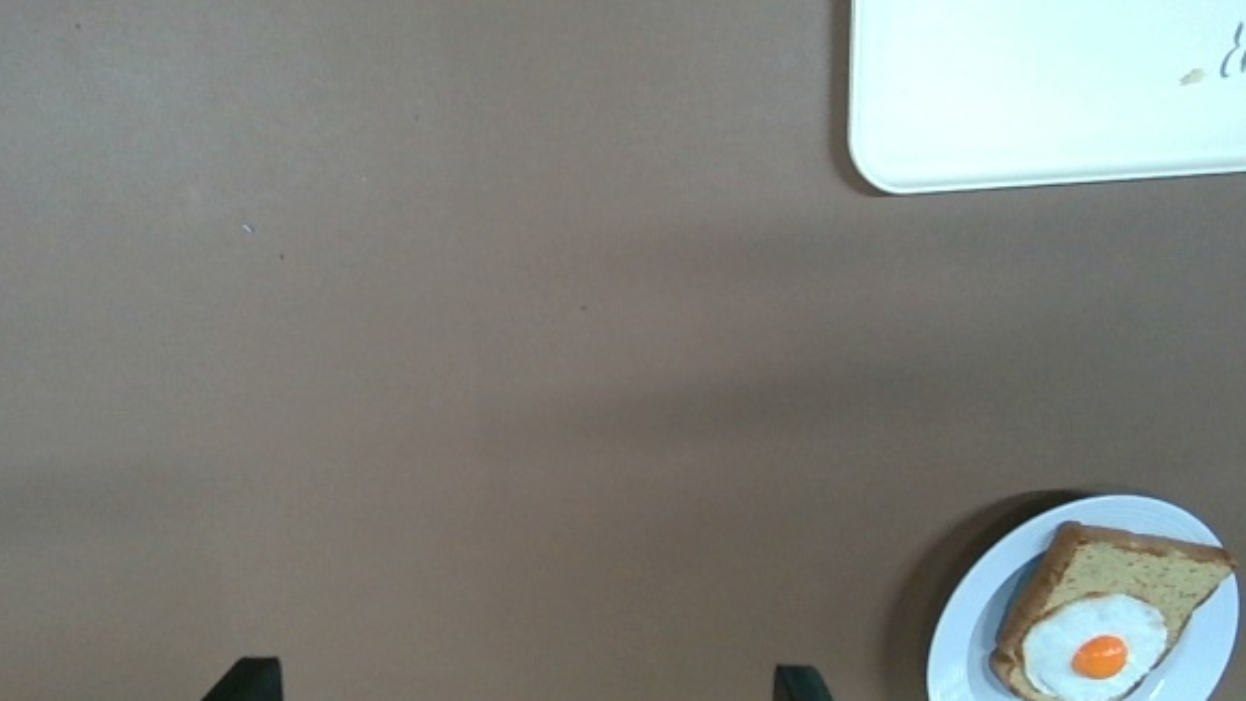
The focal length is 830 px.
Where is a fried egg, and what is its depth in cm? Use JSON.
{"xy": [1086, 654], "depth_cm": 53.7}
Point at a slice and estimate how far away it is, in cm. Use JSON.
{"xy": [1105, 564], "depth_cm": 51.5}
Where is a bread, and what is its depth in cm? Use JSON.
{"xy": [1172, 575], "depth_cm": 52.4}
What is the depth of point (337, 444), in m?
0.489
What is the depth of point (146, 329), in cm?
46.0
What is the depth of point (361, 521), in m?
0.503
